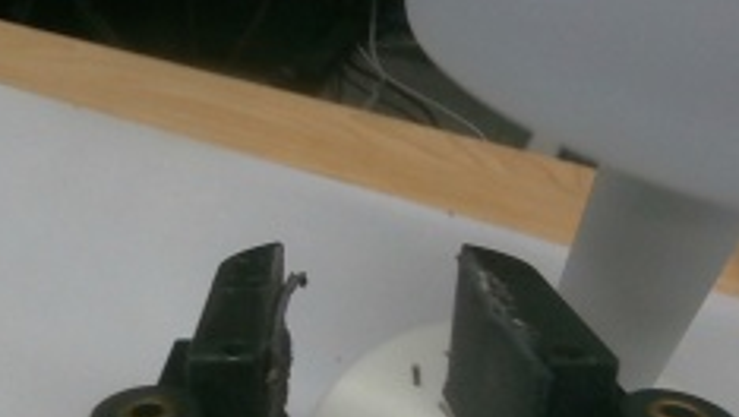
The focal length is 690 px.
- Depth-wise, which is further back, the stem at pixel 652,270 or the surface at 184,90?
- The surface at 184,90
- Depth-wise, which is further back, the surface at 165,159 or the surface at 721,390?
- The surface at 165,159
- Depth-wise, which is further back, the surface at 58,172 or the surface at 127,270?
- The surface at 58,172
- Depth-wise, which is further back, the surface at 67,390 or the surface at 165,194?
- The surface at 165,194
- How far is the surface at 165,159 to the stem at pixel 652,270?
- Approximately 25.0 centimetres
